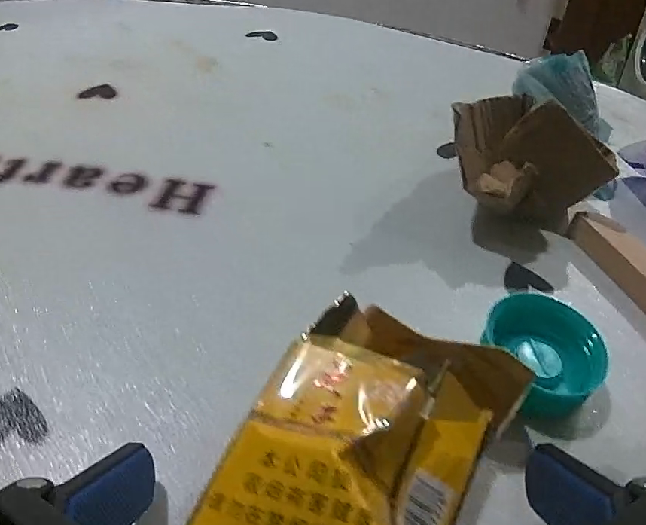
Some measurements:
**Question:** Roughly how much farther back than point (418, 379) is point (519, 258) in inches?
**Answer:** Approx. 4.5 in.

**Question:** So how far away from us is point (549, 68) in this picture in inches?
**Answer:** Approx. 12.7 in.

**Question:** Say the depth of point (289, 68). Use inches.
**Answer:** Approx. 15.9 in.

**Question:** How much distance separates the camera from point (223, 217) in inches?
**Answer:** Approx. 10.0 in.

